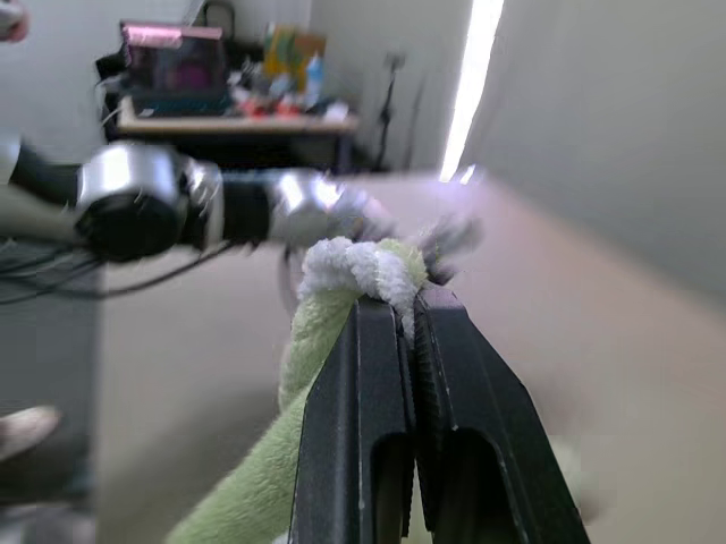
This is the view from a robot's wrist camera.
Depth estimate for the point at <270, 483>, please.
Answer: 9.4 cm
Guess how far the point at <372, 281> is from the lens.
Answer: 8.7 cm
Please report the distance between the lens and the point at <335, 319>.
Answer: 10.7 cm
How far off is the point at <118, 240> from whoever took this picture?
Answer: 29.2 cm
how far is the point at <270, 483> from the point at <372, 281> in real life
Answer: 4.8 cm
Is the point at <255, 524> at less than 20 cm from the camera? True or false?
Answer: true
